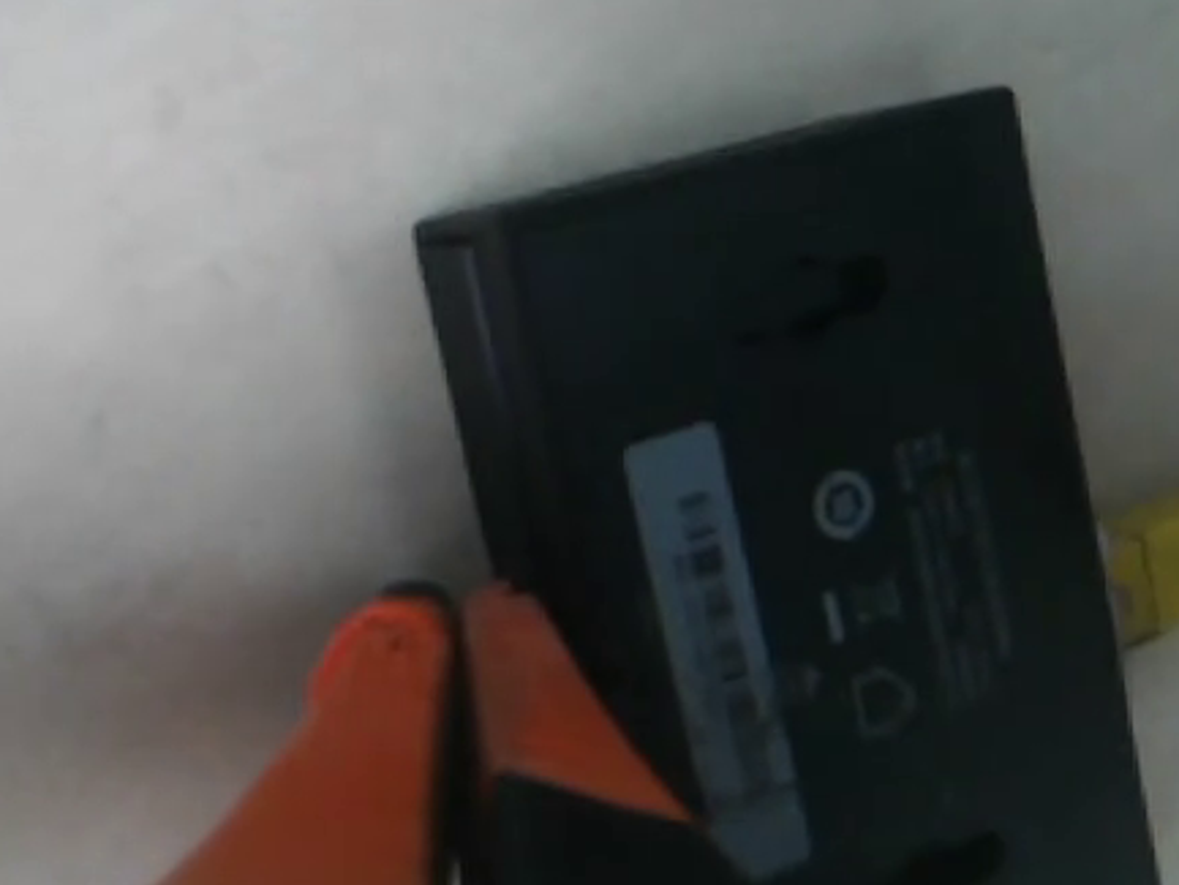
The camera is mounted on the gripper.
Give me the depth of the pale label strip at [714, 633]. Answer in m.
0.111
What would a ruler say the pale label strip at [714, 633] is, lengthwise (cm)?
3.8
